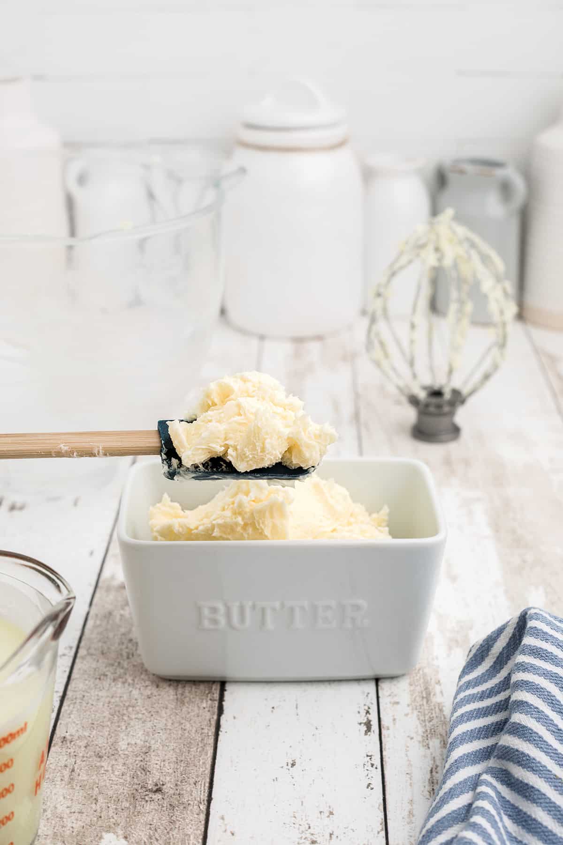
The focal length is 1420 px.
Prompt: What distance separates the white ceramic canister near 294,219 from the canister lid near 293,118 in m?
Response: 0.084 metres.

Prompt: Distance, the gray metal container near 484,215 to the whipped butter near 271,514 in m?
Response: 0.557 metres.

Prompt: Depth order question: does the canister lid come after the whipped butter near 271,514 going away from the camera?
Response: Yep.

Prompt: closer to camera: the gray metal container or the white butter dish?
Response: The white butter dish.

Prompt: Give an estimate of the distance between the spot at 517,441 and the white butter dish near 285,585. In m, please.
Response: 0.336 metres.

